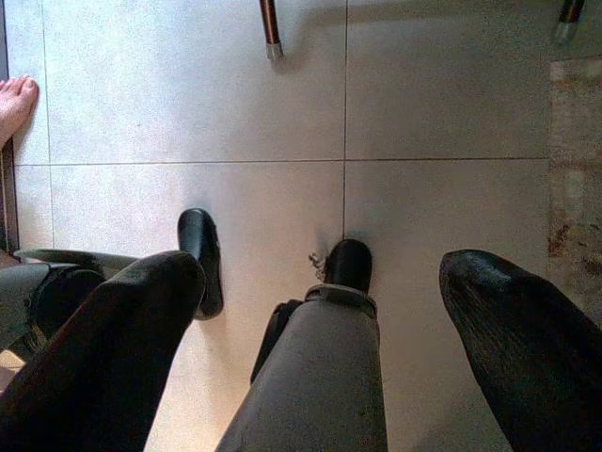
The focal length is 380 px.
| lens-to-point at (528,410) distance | 3 inches |
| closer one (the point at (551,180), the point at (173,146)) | The point at (551,180) |
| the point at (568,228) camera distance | 22 inches |
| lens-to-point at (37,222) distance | 29 inches |
